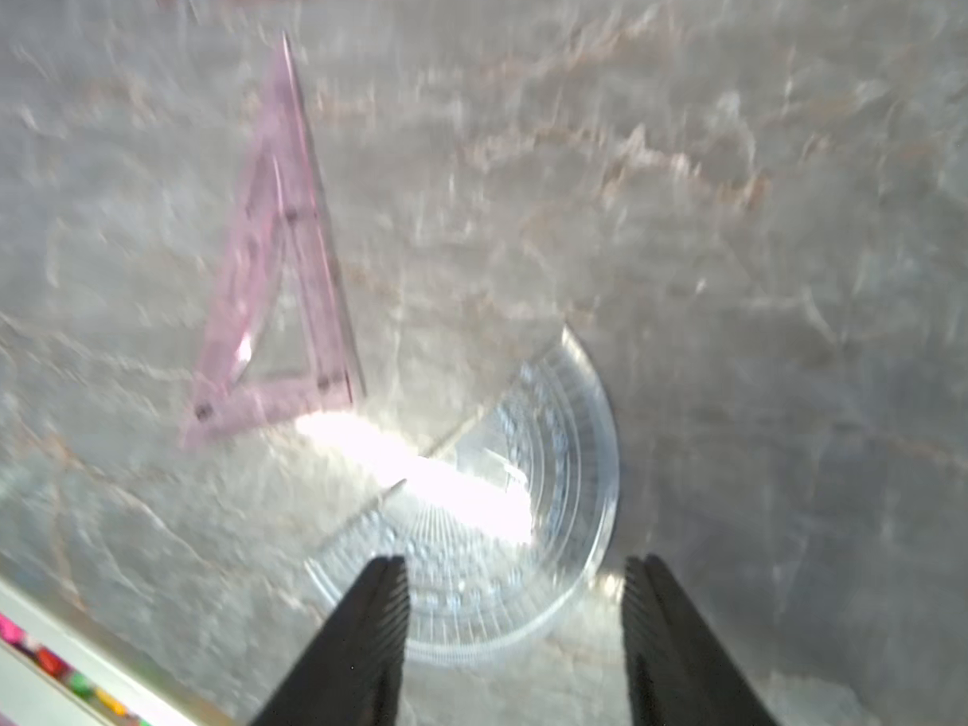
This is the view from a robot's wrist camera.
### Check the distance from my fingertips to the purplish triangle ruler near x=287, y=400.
0.101 m

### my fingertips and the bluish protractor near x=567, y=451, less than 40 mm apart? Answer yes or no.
no

